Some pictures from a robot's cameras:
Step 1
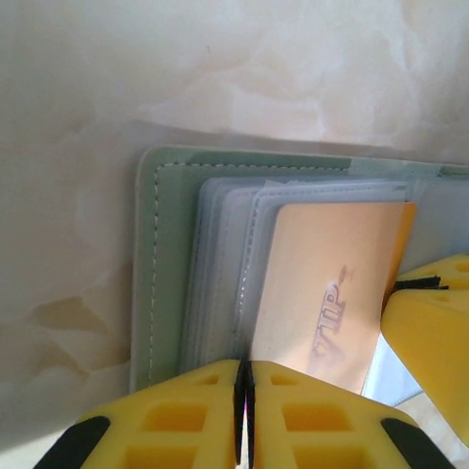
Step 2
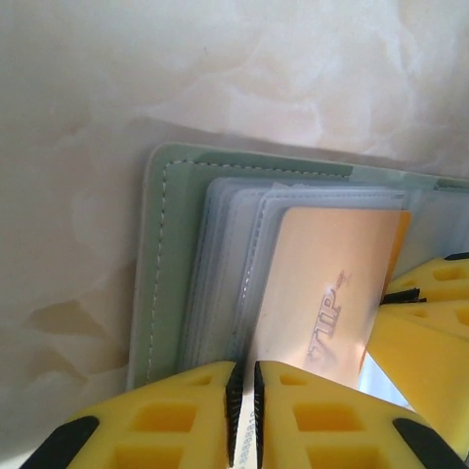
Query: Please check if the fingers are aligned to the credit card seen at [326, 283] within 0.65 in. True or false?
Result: false
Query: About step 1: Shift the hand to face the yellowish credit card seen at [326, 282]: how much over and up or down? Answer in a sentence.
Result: Lining up the fingers on the yellowish credit card seen at [326, 282] means moving them 0.9 in right and 0.6 in up.
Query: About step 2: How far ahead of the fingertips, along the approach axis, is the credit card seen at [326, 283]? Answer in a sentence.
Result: The gripper's remaining advance to be level with the credit card seen at [326, 283] is 0.7 in.
